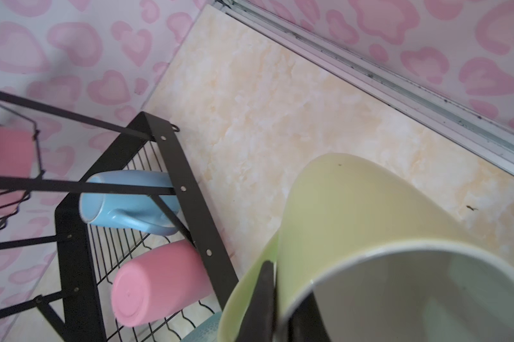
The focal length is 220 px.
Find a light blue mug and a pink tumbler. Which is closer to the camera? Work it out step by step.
Light blue mug: pixel (110, 210), depth ≈ 26.7 cm
Pink tumbler: pixel (161, 281), depth ≈ 22.6 cm
Compare the depths: 22.6 < 26.7
Closer to the camera: pink tumbler
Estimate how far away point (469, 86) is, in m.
0.253
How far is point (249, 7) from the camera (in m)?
0.470
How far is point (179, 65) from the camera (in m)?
0.456
